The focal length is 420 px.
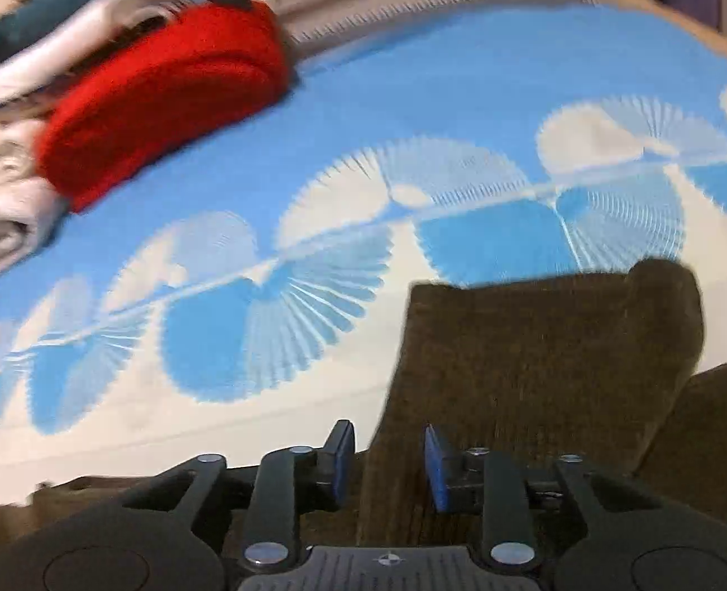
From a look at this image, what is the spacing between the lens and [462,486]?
0.085m

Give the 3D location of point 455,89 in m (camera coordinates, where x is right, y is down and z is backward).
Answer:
(0.130, -0.307, -0.559)

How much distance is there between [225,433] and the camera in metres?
0.319

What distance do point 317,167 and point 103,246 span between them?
16.67 inches

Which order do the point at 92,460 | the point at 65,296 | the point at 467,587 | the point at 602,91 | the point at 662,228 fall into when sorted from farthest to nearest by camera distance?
the point at 65,296 → the point at 602,91 → the point at 92,460 → the point at 662,228 → the point at 467,587

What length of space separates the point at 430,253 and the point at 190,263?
11.92 inches

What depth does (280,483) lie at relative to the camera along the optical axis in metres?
0.079

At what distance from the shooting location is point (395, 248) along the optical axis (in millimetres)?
385

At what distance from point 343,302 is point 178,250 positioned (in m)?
0.289

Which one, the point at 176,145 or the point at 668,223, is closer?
the point at 668,223

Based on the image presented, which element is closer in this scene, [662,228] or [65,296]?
[662,228]

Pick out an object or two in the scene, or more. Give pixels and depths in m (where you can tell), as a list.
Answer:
- pants [535,362]
- folded red knit garment [161,94]: 0.648 m

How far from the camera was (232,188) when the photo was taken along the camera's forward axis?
580 mm

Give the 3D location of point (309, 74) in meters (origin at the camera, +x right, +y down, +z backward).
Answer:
(-0.121, -0.478, -0.810)

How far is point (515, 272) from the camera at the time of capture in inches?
12.79

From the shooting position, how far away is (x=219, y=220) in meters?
0.533

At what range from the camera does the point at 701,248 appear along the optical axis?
0.272 meters

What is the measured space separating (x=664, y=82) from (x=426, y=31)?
52.5 cm
